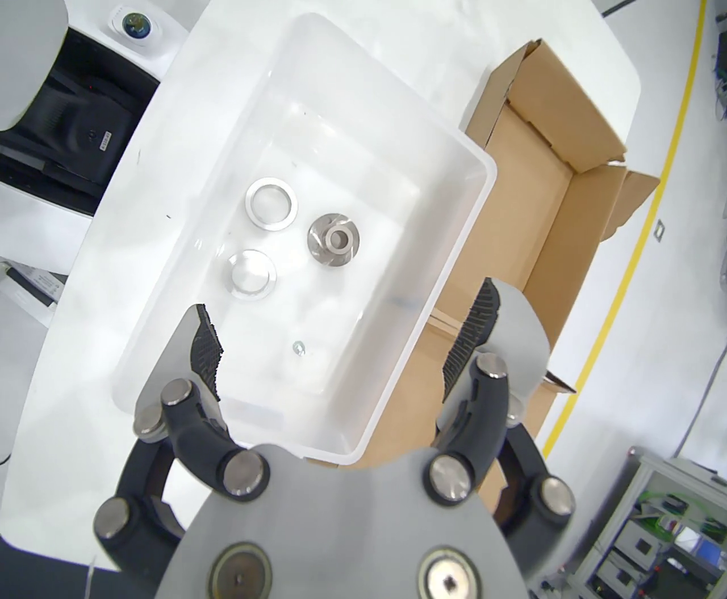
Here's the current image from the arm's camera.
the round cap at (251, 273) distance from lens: 0.274 m
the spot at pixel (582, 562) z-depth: 1.999 m
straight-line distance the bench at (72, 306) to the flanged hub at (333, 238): 0.239 m
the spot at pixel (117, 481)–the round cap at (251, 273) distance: 0.251 m
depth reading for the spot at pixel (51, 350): 0.229 m
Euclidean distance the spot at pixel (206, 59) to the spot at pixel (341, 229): 0.194 m
